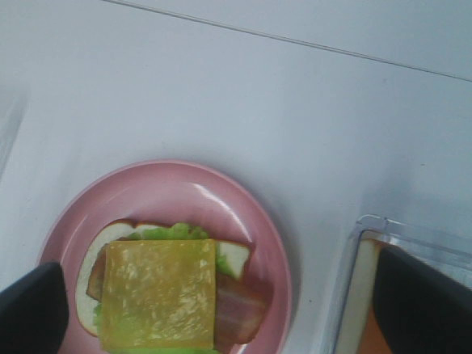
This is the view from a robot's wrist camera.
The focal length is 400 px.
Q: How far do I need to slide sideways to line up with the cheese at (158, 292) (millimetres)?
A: 39 millimetres to the left
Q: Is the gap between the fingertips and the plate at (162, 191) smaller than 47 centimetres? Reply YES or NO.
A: YES
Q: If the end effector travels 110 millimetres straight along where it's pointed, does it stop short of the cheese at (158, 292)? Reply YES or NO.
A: YES
